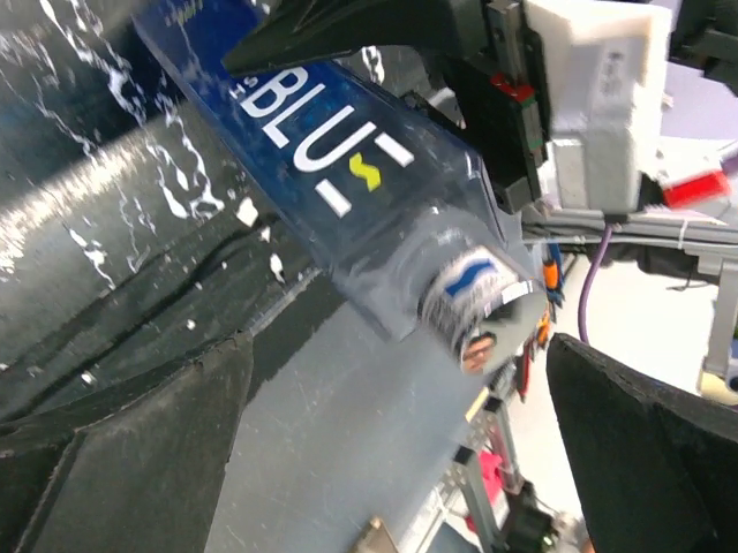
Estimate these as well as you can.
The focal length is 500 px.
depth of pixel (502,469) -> 914 mm.
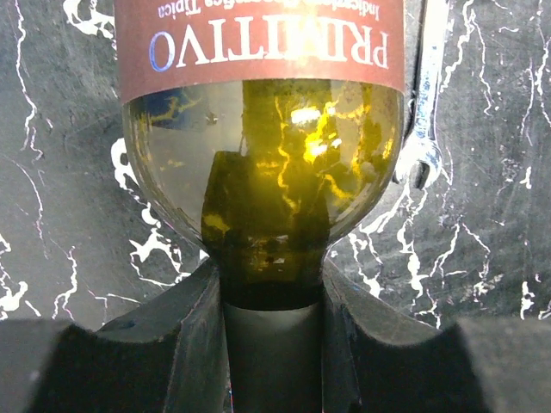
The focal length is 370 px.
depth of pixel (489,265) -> 277 mm.
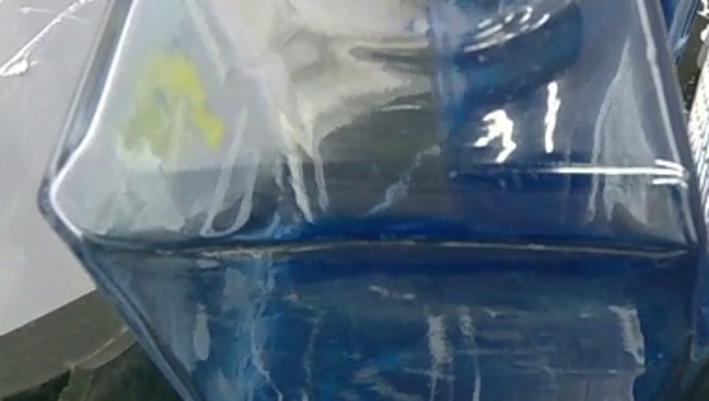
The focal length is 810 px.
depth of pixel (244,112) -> 70 mm.
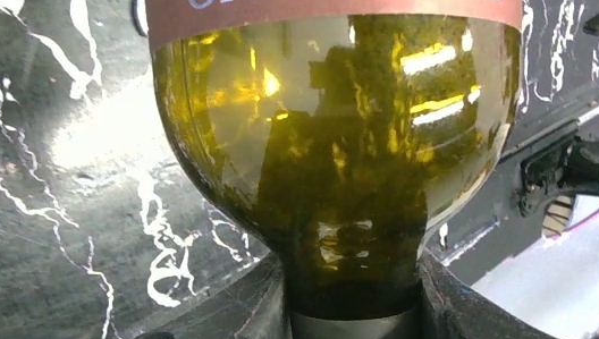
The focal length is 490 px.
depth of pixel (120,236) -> 279 mm.
